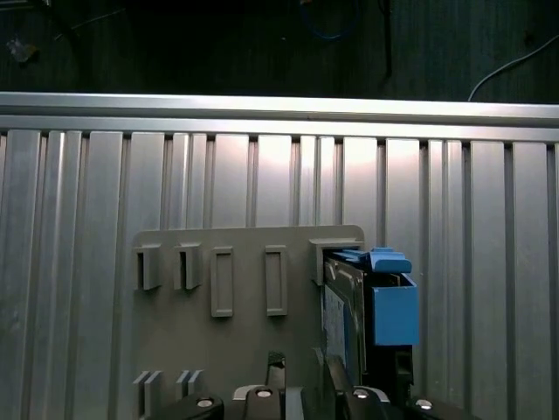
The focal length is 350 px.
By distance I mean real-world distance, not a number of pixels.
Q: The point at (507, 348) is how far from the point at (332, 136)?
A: That's roughly 25.1cm.
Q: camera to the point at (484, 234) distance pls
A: It's about 31.6cm away.
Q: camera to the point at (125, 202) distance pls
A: About 31.8cm.
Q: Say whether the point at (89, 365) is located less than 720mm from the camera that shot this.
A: Yes.
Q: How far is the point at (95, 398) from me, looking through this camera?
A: Depth: 30.7cm.
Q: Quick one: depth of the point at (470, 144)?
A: Its depth is about 32.4cm.
